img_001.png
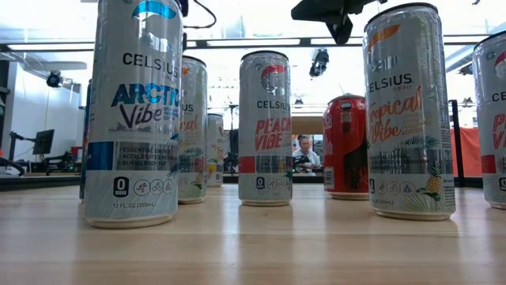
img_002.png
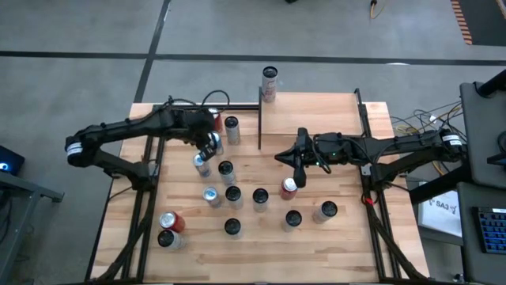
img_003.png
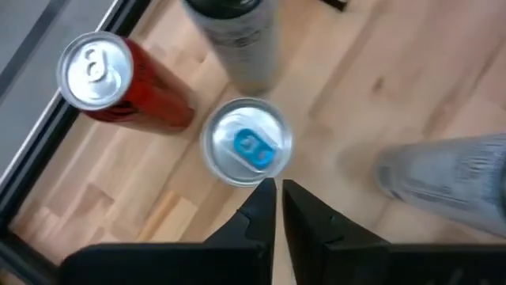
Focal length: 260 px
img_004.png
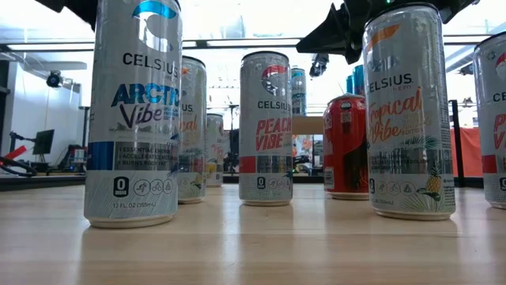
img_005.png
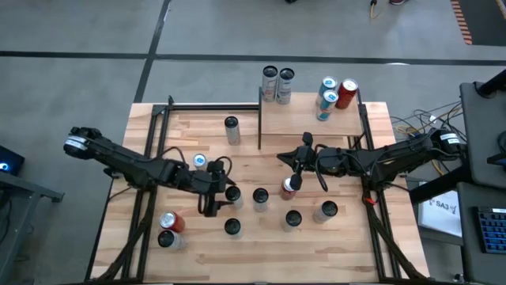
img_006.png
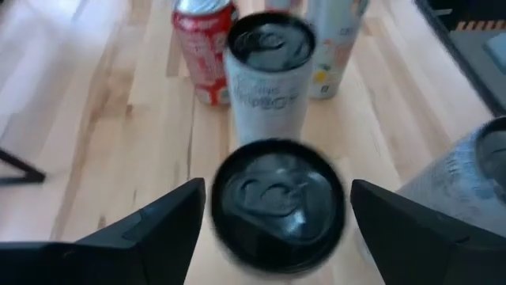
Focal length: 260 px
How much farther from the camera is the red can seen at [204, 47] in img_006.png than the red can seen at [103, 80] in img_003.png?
7.3 centimetres
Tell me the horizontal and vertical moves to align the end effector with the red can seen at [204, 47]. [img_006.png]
left 5.9 centimetres, up 5.9 centimetres
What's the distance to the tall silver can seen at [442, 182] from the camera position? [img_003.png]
~15.2 centimetres
